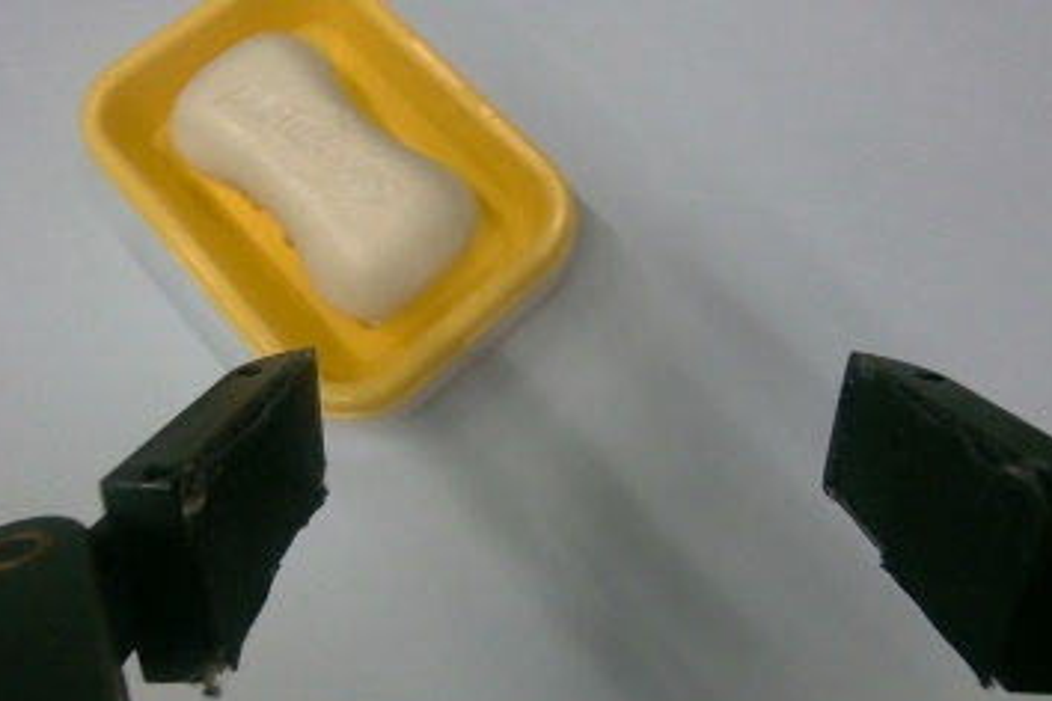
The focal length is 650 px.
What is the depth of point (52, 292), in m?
0.205
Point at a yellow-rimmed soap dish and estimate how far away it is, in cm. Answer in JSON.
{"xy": [435, 111], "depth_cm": 19.5}
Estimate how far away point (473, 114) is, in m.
0.183
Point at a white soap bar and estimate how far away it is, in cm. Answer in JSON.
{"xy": [372, 209], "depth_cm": 16.7}
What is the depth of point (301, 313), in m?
0.188
